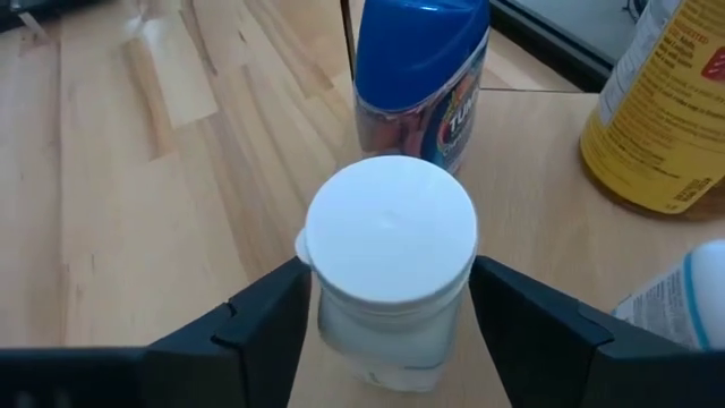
how far to strafe and how far to raise or lower to aim at the blue-capped bottle at 421,68
(in centimetres) Answer in a sentence.
You'd go 1.0 centimetres to the right and 5.5 centimetres up.

Are my finger tips less than 8 centimetres off from the amber yellow-capped bottle at 668,103? (Y/N)
N

Does the TCP fall short of the blue-capped bottle at 421,68 after 8 centimetres along its heading? (Y/N)
N

